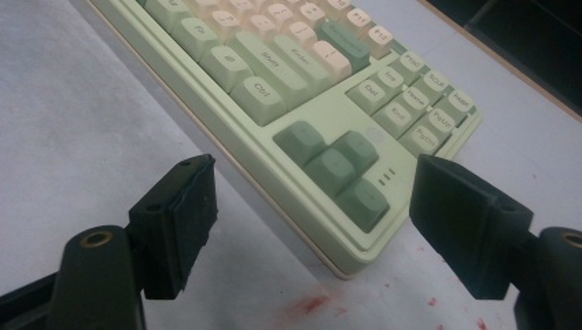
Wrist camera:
Point [319, 283] — depth (cm)? Number only.
12.5
the camera and the arrow keys at [336, 168] more than 9.3cm apart?
Yep.
Tell me if point [315, 91] is farther away than point [439, 35].
Nope.
